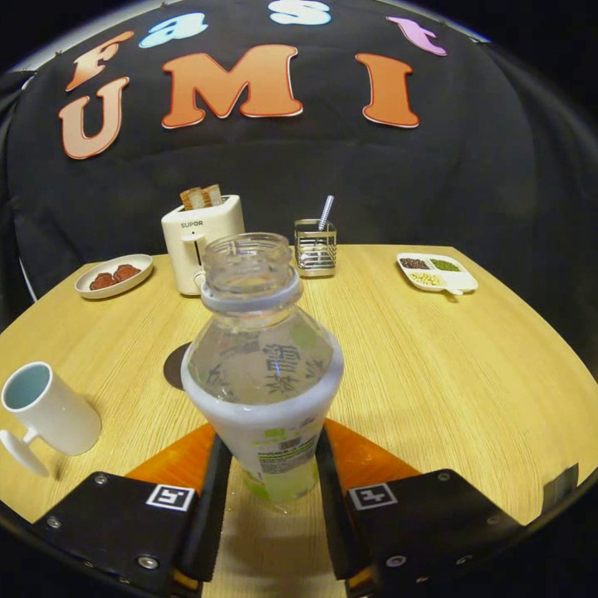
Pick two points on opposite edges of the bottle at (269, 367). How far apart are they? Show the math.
Actual size ≈ 5.4 cm
Endpoints: (185, 352), (341, 380)
Size in the image = √((341 − 185)² + (380 − 352)²) = 158 px
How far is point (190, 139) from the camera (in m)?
0.512
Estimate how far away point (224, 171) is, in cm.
56.0
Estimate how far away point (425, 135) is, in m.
0.445
